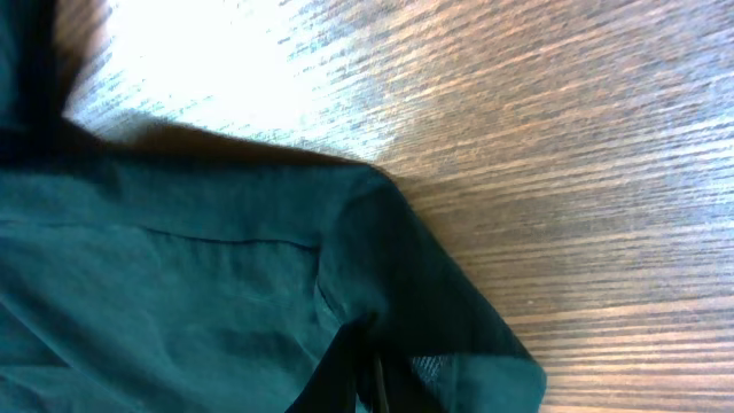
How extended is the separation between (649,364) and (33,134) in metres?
0.225

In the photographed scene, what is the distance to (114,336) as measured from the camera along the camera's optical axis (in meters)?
0.190

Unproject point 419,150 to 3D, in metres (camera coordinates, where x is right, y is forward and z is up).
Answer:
(0.015, 0.098, 0.014)

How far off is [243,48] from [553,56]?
7.4 centimetres

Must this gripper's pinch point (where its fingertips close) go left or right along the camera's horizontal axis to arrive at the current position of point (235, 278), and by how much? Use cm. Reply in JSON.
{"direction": "left", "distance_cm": 4.6}

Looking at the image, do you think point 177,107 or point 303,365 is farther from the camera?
point 303,365

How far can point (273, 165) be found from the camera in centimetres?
11.4

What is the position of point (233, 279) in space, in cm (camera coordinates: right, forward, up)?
(-4.7, 13.5, -2.7)

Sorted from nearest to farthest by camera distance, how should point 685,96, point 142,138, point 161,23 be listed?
point 685,96 < point 161,23 < point 142,138

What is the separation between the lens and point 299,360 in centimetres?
15.5

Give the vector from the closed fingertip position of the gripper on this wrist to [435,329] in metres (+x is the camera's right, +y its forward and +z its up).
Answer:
(0.021, 0.014, -0.002)

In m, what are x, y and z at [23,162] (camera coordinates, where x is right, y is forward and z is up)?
(-0.129, 0.139, 0.016)

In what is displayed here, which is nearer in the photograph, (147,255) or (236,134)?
(236,134)

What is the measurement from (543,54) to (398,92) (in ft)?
0.106

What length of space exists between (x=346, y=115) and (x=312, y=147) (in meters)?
0.015

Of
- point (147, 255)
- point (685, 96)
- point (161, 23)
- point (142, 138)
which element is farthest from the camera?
point (147, 255)

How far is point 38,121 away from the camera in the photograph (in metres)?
0.134

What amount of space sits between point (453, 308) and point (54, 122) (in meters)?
0.153

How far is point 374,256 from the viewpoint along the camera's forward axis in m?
0.109

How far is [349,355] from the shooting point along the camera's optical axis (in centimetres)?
7.4

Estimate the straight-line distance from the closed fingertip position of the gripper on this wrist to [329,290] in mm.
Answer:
26

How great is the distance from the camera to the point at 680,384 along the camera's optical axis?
0.374ft

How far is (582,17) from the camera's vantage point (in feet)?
0.238

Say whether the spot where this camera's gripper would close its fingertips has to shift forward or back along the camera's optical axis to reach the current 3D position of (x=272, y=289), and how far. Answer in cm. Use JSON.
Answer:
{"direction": "forward", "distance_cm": 3.8}

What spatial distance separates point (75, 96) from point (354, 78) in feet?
0.328

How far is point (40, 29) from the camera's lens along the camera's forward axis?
112mm
